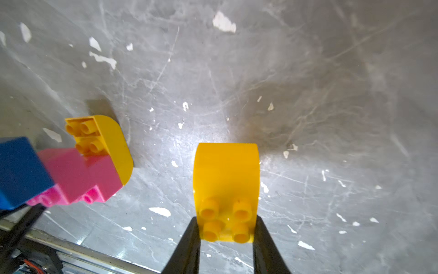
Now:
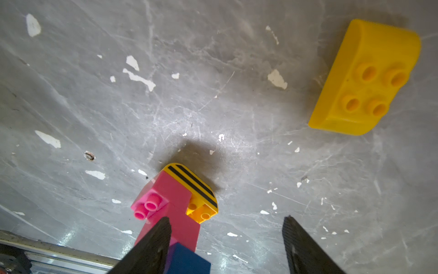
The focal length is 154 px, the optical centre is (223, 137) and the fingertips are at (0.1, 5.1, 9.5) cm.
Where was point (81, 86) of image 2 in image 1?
[64, 78]
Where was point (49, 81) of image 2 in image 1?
[43, 79]
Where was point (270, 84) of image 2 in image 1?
[218, 31]
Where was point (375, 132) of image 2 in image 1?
[368, 62]
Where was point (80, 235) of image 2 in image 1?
[92, 233]
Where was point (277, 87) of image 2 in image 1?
[226, 32]
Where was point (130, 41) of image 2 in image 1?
[88, 23]
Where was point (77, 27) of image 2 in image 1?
[52, 24]
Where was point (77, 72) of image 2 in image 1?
[59, 65]
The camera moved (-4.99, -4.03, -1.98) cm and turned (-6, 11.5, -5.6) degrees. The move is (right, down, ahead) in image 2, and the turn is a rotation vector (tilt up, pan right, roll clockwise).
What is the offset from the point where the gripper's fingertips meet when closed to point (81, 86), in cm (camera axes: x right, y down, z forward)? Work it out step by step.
In image 1: (64, 78)
Lens distortion: small
With the camera's turn undone = (64, 78) rotated by (6, -11.5, 5.6) degrees = (-22, 14)
Shift in x = -22 - 81 = -103 px
Pixels from centre = -22 - 223 = -245 px
Depth = (focal length · move right - pixels from centre · move ahead) / shift = (154 · (-4.99) - (-245) · (-1.98)) / (-103) = (-768.46 - 485.1) / (-103) = -1253.56 / (-103) = 12.2 cm
Right of the camera ≈ -11.3 cm
Down from the camera ≈ -3.7 cm
From the fingertips = (right, down, depth) - fingertips = (-11.3, -3.7, 12.2) - (0.1, 5.1, 9.5) = (-11.4, -8.8, 2.7) cm
Between the fingers? no
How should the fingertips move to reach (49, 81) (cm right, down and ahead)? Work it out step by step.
In image 1: (43, 79)
Lens distortion: small
With the camera's turn undone = (43, 79) rotated by (6, -11.5, 5.6) degrees = (-61, 8)
Shift in x = -61 - 49 = -110 px
Pixels from centre = -61 - 223 = -284 px
Depth = (focal length · move right - pixels from centre · move ahead) / shift = (154 · (-4.99) - (-284) · (-1.98)) / (-110) = (-768.46 - 562.32) / (-110) = -1330.78 / (-110) = 12.1 cm
Right of the camera ≈ -13.7 cm
Down from the camera ≈ -4.1 cm
From the fingertips = (right, down, depth) - fingertips = (-13.7, -4.1, 12.1) - (0.1, 5.1, 9.5) = (-13.8, -9.2, 2.6) cm
Between the fingers? no
